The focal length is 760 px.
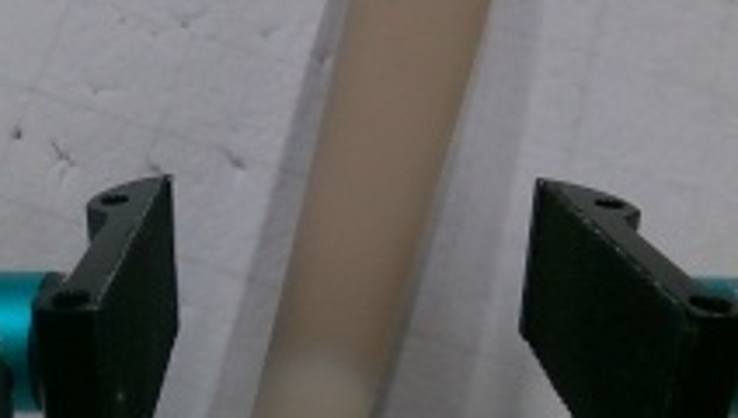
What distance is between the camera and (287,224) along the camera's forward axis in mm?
131

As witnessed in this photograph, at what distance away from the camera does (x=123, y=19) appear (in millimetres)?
134

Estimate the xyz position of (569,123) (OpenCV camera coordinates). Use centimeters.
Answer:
(3.6, -1.6, 14.3)

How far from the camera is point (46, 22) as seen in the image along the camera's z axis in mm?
131

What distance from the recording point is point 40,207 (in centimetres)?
12.4

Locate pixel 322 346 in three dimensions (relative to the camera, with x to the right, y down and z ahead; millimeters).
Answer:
(-6, 18, 100)

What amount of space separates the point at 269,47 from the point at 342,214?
0.153 feet

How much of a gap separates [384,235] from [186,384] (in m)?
0.04

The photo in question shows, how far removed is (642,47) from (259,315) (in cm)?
8.7

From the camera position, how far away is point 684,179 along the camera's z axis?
14.4 cm

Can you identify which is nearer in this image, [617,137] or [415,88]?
[415,88]

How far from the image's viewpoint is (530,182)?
0.14 metres

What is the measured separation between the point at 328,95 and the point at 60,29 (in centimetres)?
5.1

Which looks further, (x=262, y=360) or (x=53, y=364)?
(x=262, y=360)

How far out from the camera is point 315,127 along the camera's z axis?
0.444ft

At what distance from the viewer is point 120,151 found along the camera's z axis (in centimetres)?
12.9

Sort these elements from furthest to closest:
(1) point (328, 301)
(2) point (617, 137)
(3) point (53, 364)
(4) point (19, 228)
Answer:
(2) point (617, 137) → (4) point (19, 228) → (1) point (328, 301) → (3) point (53, 364)

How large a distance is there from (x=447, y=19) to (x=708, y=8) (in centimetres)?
5.9

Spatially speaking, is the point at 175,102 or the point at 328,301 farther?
the point at 175,102

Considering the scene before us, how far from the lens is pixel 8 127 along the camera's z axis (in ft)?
0.41

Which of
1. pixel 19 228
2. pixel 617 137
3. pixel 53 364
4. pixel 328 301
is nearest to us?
pixel 53 364

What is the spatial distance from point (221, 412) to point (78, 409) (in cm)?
5.7

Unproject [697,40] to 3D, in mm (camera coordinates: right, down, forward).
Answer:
(62, -32, 151)
